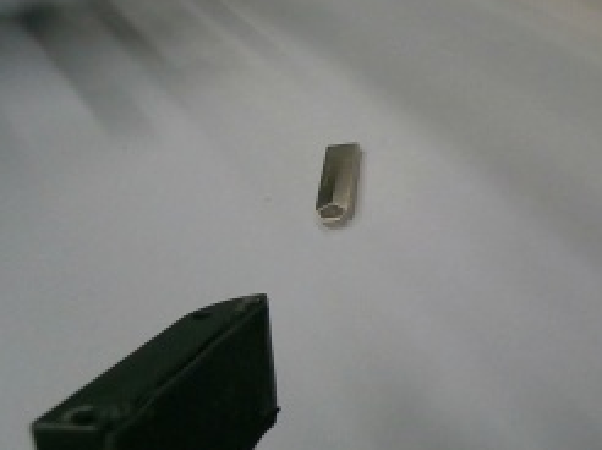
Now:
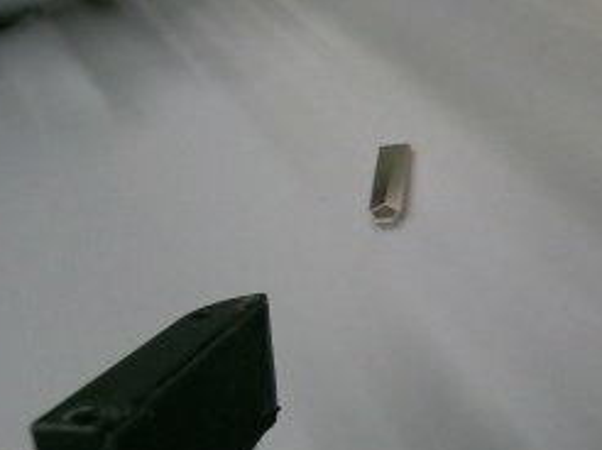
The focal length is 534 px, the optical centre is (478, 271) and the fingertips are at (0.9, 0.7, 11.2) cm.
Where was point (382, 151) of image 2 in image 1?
[329, 150]
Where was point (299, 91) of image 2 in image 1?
[246, 93]
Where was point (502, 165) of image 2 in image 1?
[454, 163]
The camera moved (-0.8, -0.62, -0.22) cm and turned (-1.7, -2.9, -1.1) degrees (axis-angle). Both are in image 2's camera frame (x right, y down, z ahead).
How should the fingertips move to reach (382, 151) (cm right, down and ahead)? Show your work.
In image 1: (329, 150)
Lens distortion: small
Without the rotation = (329, 150) rotated by (1.7, 2.9, 1.1) degrees = (359, 132)
Shift in x = 359 − 382 = -23 px
Pixels from centre = 359 − 478 = -119 px
Depth = (focal length × move right − pixels from centre × move ahead) / shift = (534 × (-0.8) − (-119) × (-0.22)) / (-23) = (-427.2 − 26.18) / (-23) = -453.38 / (-23) = 19.7 cm
Right of the camera = (x − centre x) × depth / focal length = (382 − 478) × 19.7 / 534 = -3.5 cm
Down from the camera = (y − centre y) × depth / focal length = (151 − 271) × 19.7 / 534 = -4.4 cm
Offset = (right, down, depth) − fingertips = (-3.5, -4.4, 19.7) − (0.9, 0.7, 11.2) = (-4.4, -5.1, 8.5) cm
Would the fingertips close on that exact spot? no
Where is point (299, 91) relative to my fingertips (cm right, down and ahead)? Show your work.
In image 1: (246, 93)
Lens distortion: small
Without the rotation = (246, 93) rotated by (1.7, 2.9, 1.1) degrees = (279, 75)
Shift in x = 279 − 299 = -20 px
Pixels from centre = 279 − 478 = -199 px
Depth = (focal length × move right − pixels from centre × move ahead) / shift = (534 × (-0.8) − (-199) × (-0.22)) / (-20) = (-427.2 − 43.78) / (-20) = -470.98 / (-20) = 23.5 cm
Right of the camera = (x − centre x) × depth / focal length = (299 − 478) × 23.5 / 534 = -7.9 cm
Down from the camera = (y − centre y) × depth / focal length = (91 − 271) × 23.5 / 534 = -7.9 cm
Offset = (right, down, depth) − fingertips = (-7.9, -7.9, 23.5) − (0.9, 0.7, 11.2) = (-8.8, -8.6, 12.3) cm
Would the fingertips close on that exact spot? no
